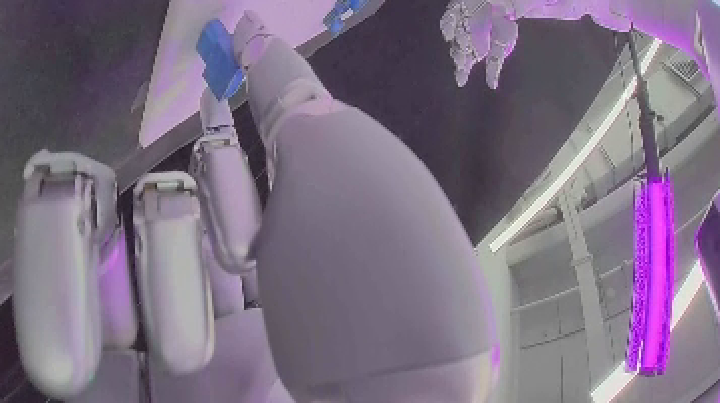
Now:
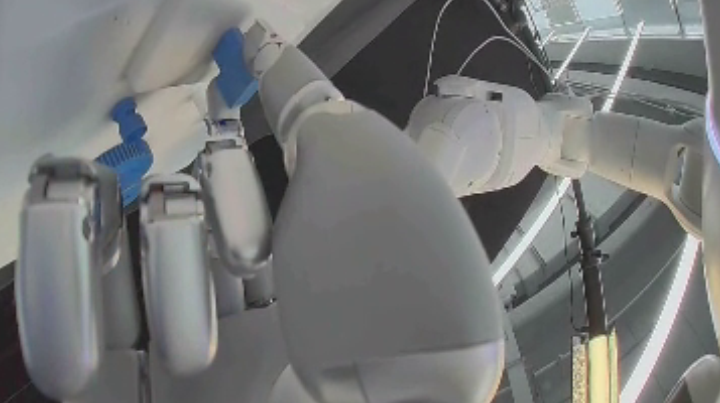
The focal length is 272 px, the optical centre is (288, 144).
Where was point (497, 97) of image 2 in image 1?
out of view
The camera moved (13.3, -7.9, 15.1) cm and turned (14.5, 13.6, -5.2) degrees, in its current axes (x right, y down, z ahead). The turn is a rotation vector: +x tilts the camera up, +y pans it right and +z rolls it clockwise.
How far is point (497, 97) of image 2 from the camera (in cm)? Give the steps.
Same point in image 1: out of view, so can't triangulate
Depth by eye ≈ 22.0 cm
